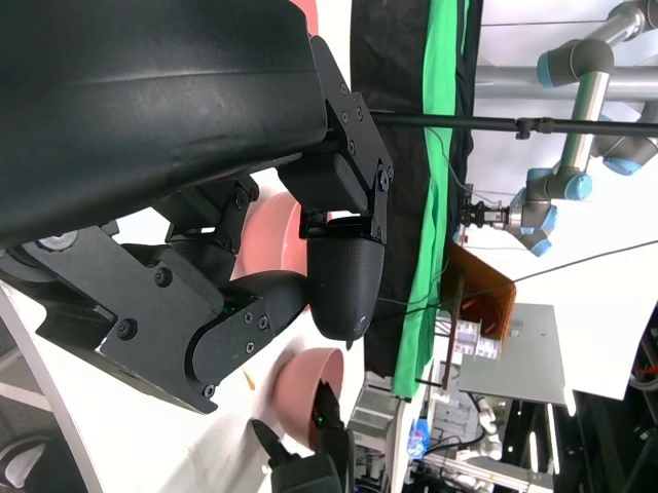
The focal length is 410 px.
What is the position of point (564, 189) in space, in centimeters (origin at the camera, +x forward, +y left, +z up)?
(118.4, -67.4, 16.8)

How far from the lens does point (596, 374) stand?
219.1 centimetres

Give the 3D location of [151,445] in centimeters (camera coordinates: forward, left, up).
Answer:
(28.5, 12.9, -14.1)

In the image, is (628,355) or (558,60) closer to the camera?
(558,60)

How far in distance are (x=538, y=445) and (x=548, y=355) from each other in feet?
12.831

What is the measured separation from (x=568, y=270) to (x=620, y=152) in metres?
0.720

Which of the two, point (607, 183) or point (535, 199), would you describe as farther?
point (607, 183)

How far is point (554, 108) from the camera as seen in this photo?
5.584 ft

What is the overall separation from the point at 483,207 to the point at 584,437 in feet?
14.793

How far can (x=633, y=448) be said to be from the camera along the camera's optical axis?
3991mm

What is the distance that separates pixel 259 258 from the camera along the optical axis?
14.69 inches

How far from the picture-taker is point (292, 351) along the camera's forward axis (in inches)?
20.34

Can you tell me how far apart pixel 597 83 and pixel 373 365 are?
41.79 inches

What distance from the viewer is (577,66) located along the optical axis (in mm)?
1241

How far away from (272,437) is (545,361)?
132.2cm

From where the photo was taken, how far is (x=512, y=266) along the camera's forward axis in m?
2.108

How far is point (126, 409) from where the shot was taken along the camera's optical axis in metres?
0.260

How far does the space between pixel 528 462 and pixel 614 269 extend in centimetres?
350.8

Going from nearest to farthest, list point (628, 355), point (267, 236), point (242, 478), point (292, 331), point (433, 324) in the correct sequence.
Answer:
1. point (267, 236)
2. point (242, 478)
3. point (292, 331)
4. point (433, 324)
5. point (628, 355)

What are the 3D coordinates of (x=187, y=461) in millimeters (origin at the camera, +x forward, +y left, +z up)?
(329, 120, -176)

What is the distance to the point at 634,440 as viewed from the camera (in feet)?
13.199

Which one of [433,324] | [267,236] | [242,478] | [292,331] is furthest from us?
[433,324]

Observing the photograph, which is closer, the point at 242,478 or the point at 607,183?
the point at 242,478
